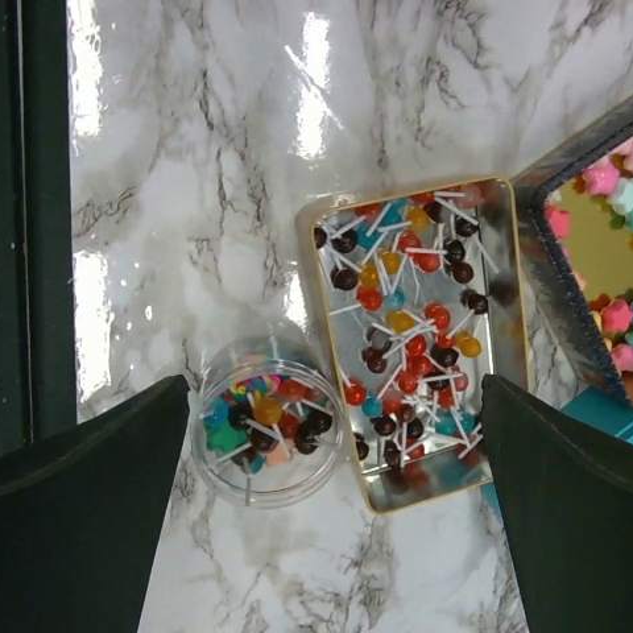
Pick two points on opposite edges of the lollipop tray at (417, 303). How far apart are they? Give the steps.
Physical size ≈ 19.3 cm
Edges: (401, 192), (441, 494)
Apparent size = √((441 − 401)² + (494 − 192)²) = 305 px
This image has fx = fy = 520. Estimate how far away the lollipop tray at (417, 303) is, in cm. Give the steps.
Depth = focal length × physical size ÷ apparent size = 520 × 19.3 ÷ 305 = 32.9 cm
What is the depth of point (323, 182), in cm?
30.6
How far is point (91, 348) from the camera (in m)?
0.300
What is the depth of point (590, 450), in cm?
9.0
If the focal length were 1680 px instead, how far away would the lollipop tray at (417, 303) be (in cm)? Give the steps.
Depth = focal length × physical size ÷ apparent size = 1680 × 19.3 ÷ 305 = 106.3 cm
